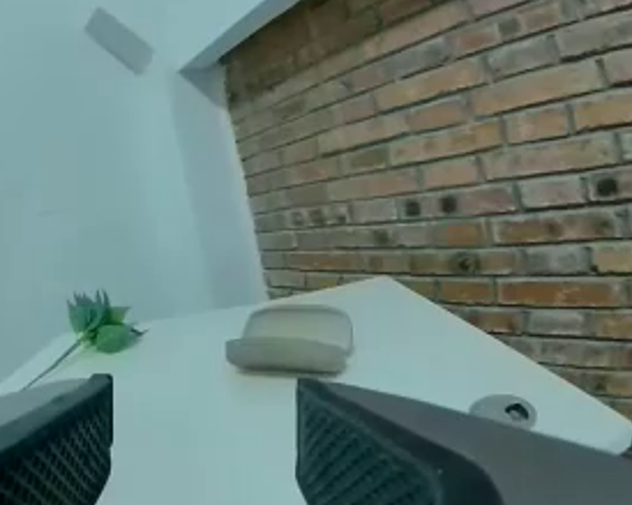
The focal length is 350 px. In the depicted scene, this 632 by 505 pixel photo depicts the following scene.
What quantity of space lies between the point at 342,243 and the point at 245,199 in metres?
0.359

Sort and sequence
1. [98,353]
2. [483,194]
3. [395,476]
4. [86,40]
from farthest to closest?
1. [86,40]
2. [483,194]
3. [98,353]
4. [395,476]

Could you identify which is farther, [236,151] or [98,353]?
[236,151]

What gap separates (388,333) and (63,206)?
0.821 meters

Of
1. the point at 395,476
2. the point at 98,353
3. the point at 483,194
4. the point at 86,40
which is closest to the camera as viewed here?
the point at 395,476

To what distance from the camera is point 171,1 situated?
2.631 ft

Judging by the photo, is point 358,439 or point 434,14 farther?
point 434,14

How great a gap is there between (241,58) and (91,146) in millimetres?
522

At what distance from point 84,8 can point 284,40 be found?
651mm

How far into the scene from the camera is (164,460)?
0.322m

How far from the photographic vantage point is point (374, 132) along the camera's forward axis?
30.37 inches

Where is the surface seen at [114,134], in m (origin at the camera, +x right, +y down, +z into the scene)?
(-0.570, -0.341, 0.849)

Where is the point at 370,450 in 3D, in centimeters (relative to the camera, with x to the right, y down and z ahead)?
(1.6, 5.0, 8.9)

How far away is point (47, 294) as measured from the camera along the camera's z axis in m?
0.715

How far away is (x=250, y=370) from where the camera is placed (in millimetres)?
504

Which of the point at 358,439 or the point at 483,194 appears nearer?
the point at 358,439

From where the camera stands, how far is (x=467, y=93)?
63.9cm

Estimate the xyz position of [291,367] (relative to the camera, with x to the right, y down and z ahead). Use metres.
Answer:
(-0.028, 0.155, 0.471)

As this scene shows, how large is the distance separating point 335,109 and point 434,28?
0.283 metres

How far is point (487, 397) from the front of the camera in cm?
37.5

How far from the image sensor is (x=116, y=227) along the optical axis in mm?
864

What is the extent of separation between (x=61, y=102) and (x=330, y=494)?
104.4cm

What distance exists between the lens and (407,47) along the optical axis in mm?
669
